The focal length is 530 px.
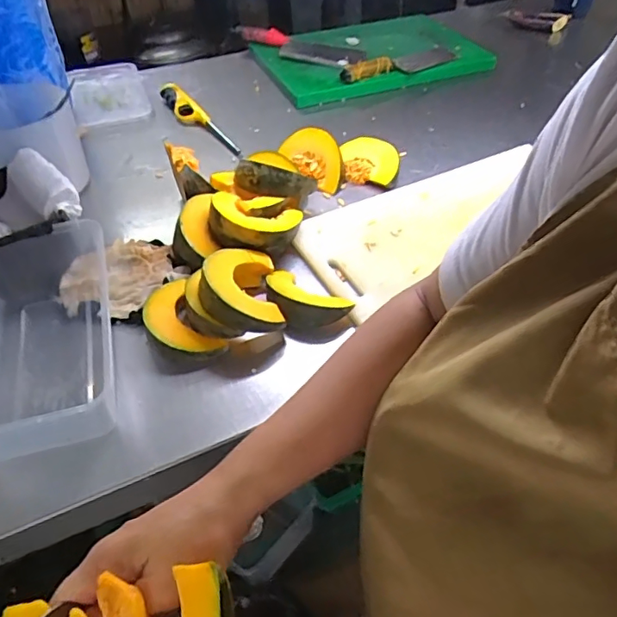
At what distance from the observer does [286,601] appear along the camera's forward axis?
699mm

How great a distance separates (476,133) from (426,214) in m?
0.32

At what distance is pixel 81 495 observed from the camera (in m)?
0.48

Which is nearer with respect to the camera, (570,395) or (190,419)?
(570,395)

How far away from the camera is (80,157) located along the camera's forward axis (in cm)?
82.2

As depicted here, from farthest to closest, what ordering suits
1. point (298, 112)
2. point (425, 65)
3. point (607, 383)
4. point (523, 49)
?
point (523, 49)
point (425, 65)
point (298, 112)
point (607, 383)

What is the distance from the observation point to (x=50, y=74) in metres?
0.86

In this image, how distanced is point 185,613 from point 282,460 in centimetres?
10.0

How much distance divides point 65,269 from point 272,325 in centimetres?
28.8

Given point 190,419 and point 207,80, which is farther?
point 207,80

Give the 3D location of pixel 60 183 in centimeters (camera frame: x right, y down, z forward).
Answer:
(-30.6, -15.4, 65.2)

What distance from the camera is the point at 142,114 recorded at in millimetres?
1023

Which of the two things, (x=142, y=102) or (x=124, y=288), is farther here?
(x=142, y=102)

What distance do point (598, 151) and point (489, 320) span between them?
88 millimetres

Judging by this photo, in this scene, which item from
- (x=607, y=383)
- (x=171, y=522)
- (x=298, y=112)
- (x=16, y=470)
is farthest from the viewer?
(x=298, y=112)

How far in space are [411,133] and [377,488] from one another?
80.3 cm

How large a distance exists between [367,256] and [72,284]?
379 millimetres

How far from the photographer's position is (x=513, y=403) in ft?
0.72

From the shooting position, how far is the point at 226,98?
3.558 ft

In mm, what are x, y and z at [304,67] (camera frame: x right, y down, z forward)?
(-8, -523, 1145)

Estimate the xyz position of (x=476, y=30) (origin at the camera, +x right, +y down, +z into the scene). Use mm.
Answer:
(455, -751, 1423)

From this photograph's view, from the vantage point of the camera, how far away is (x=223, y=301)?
0.56m

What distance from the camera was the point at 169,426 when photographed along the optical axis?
0.53m
